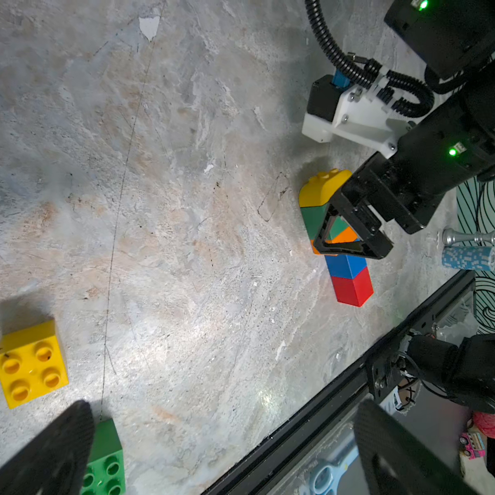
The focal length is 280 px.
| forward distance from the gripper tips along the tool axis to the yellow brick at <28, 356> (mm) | 58 |
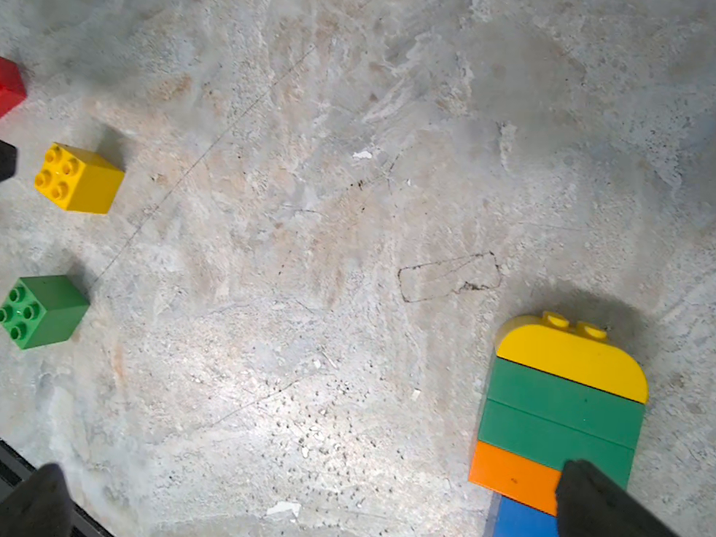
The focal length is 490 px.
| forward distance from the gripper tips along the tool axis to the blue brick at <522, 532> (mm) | 81 |
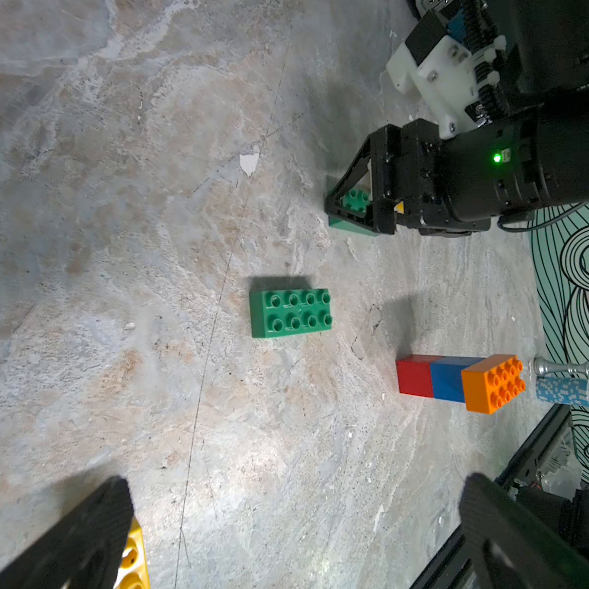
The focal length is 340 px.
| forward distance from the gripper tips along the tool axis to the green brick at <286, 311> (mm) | 156 |
